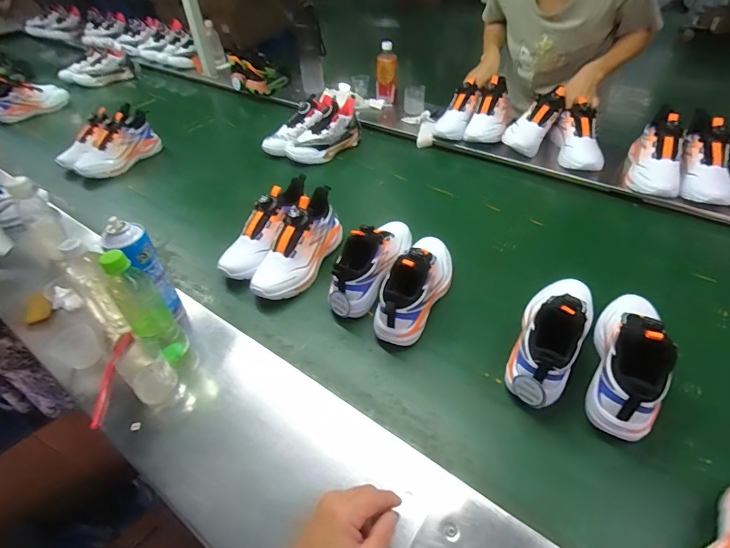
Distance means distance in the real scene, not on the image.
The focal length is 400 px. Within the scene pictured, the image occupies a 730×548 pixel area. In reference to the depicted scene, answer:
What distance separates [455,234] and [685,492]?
0.74 m

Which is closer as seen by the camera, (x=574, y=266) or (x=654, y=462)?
(x=654, y=462)

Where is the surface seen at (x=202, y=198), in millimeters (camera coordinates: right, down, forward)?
(-455, -212, 1132)

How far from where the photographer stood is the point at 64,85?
1723mm

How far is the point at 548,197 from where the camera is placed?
1056 mm

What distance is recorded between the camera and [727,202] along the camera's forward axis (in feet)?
2.77

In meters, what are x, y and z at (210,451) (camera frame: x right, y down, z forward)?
(-0.215, 0.246, 0.563)

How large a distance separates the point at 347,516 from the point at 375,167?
0.94m

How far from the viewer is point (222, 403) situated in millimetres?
624

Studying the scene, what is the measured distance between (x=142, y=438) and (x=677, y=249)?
1.08m

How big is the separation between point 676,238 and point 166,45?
79.58 inches

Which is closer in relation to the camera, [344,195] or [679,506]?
[679,506]

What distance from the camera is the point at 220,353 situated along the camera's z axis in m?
0.70

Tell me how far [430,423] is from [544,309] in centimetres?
24.1

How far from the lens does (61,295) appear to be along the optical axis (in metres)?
0.77

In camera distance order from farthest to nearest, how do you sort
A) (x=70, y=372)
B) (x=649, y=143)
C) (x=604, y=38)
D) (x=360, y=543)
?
(x=604, y=38) → (x=649, y=143) → (x=70, y=372) → (x=360, y=543)

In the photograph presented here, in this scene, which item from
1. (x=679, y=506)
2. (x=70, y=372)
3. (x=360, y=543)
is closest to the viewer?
(x=360, y=543)

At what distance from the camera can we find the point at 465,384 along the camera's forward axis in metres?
0.64

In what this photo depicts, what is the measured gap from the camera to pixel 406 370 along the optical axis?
662 mm

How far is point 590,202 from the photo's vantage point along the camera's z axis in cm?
101.1

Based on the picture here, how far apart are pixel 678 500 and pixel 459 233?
74.4cm

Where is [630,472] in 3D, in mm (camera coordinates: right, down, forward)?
(342, 256, 520)
